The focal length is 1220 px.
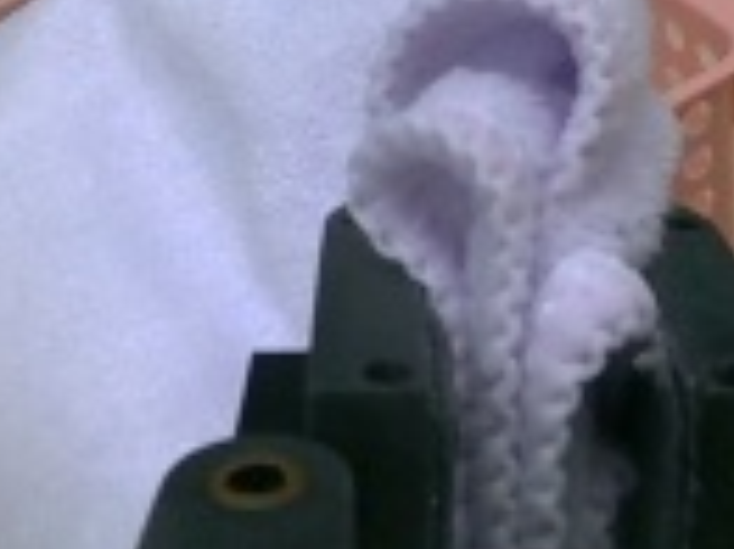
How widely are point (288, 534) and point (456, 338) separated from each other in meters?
0.030

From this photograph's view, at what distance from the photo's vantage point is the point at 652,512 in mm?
88

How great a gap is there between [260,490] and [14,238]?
0.126 metres

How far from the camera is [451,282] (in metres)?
0.101

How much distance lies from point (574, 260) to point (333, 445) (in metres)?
0.026

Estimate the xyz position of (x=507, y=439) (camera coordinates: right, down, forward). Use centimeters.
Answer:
(1.1, 1.2, 9.2)

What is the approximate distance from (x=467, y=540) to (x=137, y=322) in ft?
0.306

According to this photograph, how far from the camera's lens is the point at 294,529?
0.070 metres

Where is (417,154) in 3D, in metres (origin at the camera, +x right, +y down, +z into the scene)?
(0.004, -0.010, 0.105)

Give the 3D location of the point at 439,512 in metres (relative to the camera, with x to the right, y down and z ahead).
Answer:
(0.005, 0.017, 0.086)

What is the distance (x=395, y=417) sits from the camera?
0.082 metres

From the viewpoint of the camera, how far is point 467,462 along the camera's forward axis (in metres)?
0.094

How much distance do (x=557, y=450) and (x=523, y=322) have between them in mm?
10

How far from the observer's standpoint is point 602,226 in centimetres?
10.1

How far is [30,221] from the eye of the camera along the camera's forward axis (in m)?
0.193

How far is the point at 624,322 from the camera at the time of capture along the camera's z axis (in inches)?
3.60

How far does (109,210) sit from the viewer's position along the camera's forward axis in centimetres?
18.8
